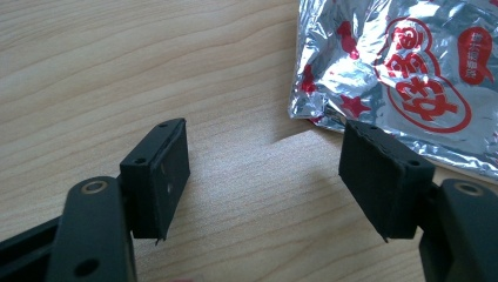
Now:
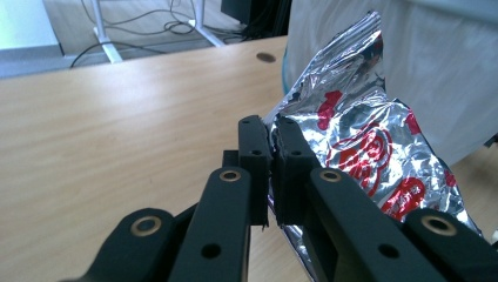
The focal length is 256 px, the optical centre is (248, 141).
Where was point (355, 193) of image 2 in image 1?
on the gripper
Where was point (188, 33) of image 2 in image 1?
out of view
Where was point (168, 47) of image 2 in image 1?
out of view
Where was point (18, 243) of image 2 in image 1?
out of view
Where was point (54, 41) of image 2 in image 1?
out of view
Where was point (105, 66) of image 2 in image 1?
out of view
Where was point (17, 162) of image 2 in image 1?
out of view
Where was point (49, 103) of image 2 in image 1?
out of view
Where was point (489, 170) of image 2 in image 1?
out of view
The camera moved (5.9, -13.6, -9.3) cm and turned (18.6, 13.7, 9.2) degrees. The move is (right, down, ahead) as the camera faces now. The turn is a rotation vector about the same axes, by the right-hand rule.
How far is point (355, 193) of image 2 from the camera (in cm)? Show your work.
Same point in image 1: it moves with the camera, so can't triangulate
Depth: about 6.7 cm
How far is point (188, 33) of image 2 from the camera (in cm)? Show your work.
Same point in image 1: out of view, so can't triangulate
Depth: about 203.5 cm
